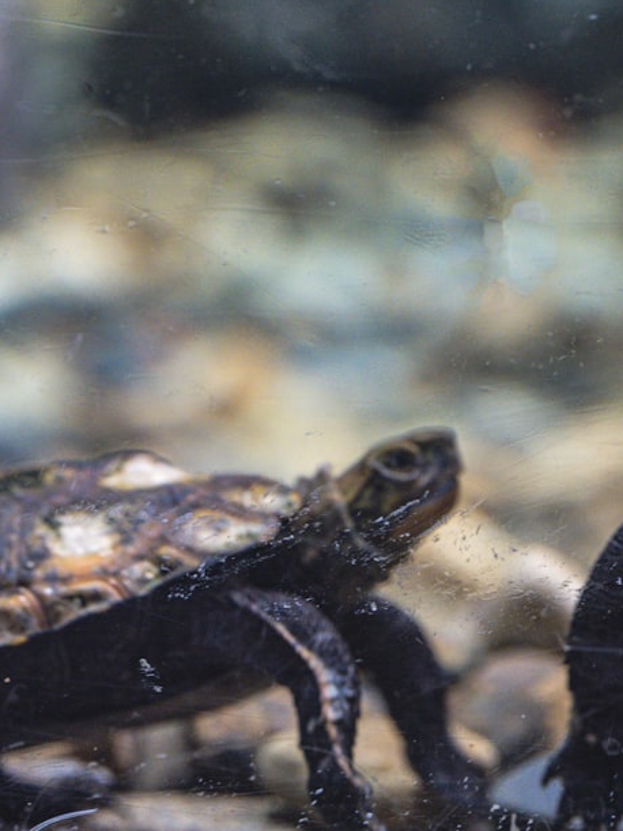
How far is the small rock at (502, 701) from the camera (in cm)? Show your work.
Opposite edges: (509, 650), (509, 767)
True size ≈ 2.2 cm
Size in pixels = 767 - 650 = 117 px
Focal length ≈ 3730 px
Depth = focal length × true size / size in pixels = 3730 × 2.2 / 117 = 70.1 cm
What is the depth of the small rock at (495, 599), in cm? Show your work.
Opposite edges: (422, 541), (556, 652)
True size ≈ 3.3 cm
Size in pixels = √((556 - 422)² + (652 - 541)²) = 174 px
Depth = focal length × true size / size in pixels = 3730 × 3.3 / 174 = 70.7 cm
